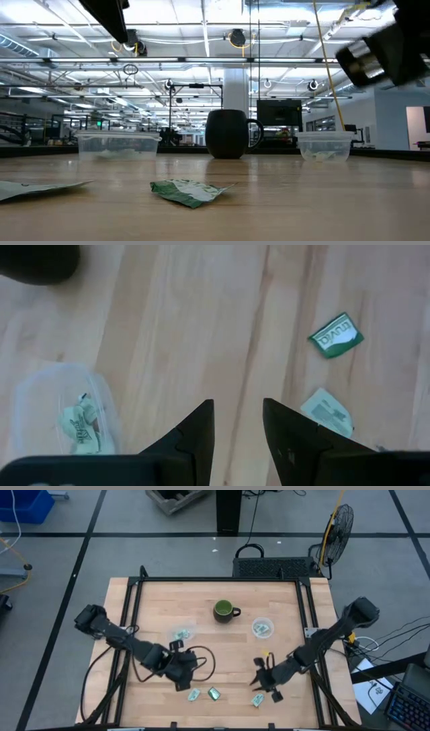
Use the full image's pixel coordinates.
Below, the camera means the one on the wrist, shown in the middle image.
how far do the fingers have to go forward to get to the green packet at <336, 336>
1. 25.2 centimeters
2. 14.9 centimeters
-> 2
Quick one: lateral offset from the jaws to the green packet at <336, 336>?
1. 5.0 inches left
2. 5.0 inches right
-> 2
